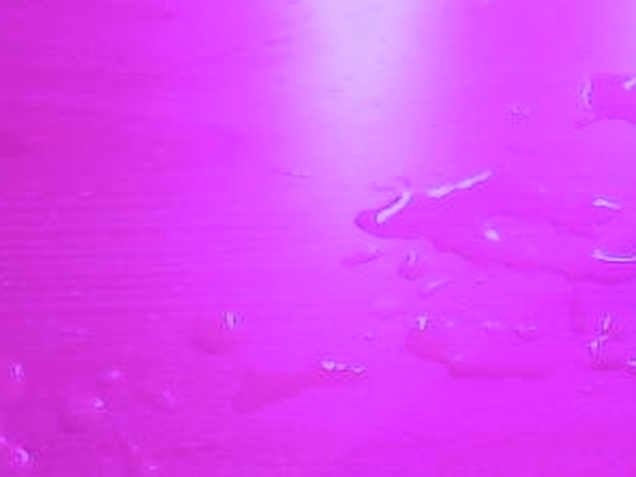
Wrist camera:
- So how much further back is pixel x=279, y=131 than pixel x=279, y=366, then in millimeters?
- 75 mm.
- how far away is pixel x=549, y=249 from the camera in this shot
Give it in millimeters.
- 289 mm.
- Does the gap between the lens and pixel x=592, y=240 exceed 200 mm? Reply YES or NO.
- YES.
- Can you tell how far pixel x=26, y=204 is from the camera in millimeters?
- 303 mm.
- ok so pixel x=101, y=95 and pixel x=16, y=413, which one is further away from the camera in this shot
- Pixel x=101, y=95.
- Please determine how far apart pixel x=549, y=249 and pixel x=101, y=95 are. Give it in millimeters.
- 163 mm.
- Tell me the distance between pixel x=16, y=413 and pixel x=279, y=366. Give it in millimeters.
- 65 mm.
